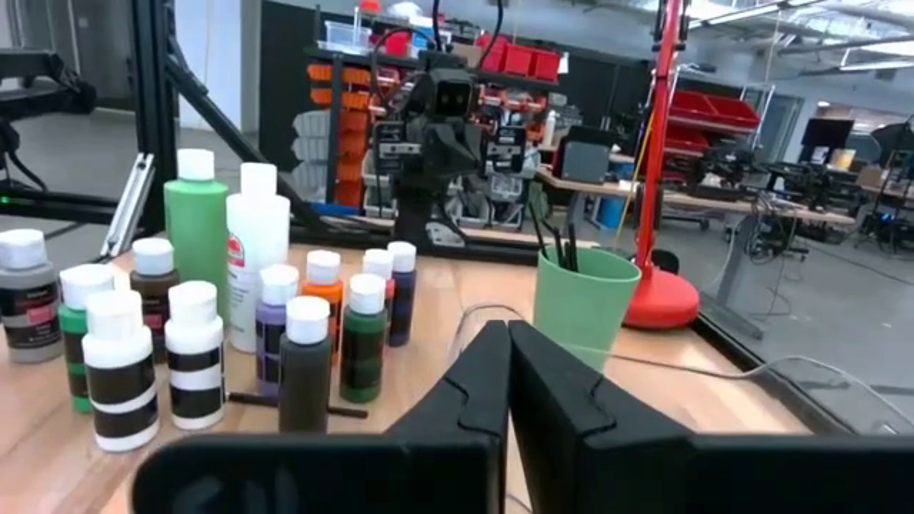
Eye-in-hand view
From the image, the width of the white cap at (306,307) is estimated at 25 millimetres.
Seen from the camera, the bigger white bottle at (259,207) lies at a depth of 373 millimetres.
